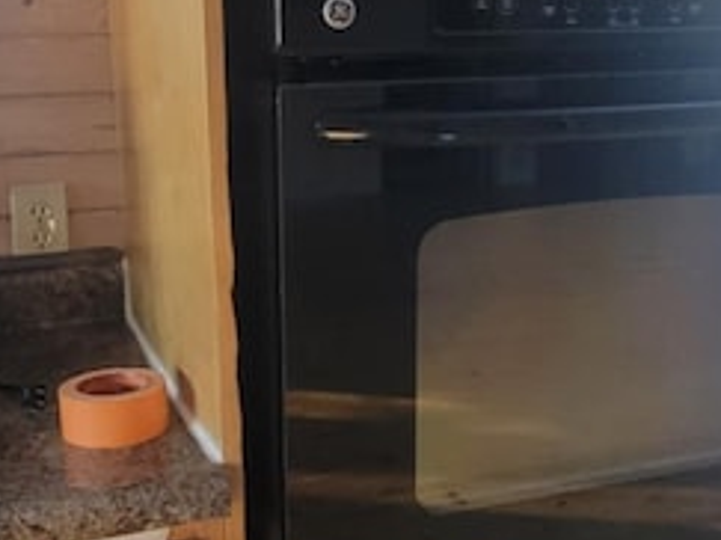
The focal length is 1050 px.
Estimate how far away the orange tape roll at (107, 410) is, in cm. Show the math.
Endpoints: (56, 410), (171, 411)
Physical size ≈ 11.6 cm
Size in the image = √((171 - 56)² + (411 - 410)²) = 115 px
Depth = focal length × physical size / size in the image = 1050 × 11.6 / 115 = 105.9 cm
